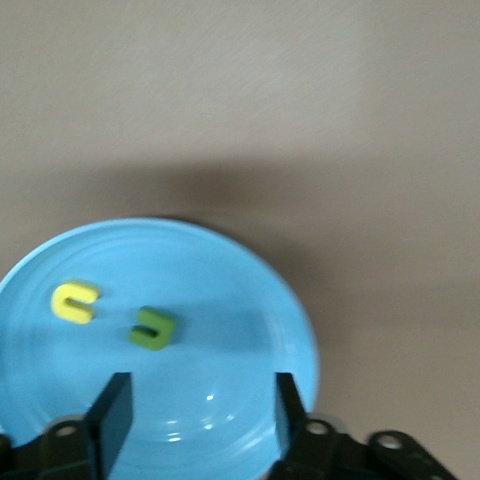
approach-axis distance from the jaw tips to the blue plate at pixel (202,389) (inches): 3
